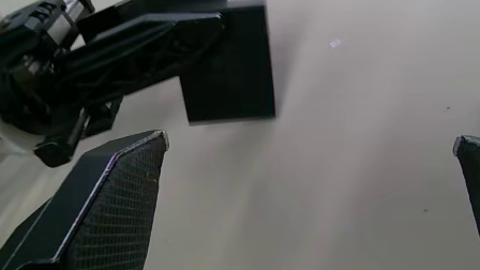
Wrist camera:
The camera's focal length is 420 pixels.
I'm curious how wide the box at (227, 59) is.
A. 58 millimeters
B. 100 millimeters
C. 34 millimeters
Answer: C
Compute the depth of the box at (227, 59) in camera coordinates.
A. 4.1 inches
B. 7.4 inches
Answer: B
